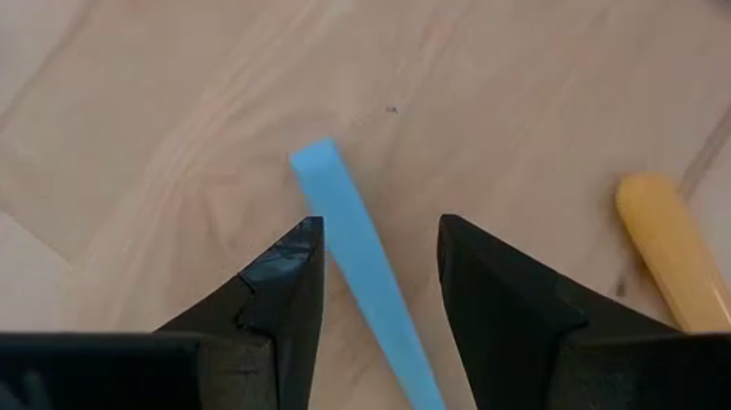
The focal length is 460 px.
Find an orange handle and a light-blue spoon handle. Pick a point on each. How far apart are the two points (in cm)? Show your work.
Orange handle: at (677, 246), depth ≈ 13.9 cm
Light-blue spoon handle: at (356, 255), depth ≈ 14.4 cm
Difference in the image plane ≈ 9.7 cm
Depth difference = 14.4 - 13.9 = 0.5 cm
Total distance = √(difference in the image plane² + depth difference²) = √(9.7² + 0.5²) = 9.7 cm
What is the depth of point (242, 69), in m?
0.15
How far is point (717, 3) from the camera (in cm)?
14.9
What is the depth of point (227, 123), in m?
0.15
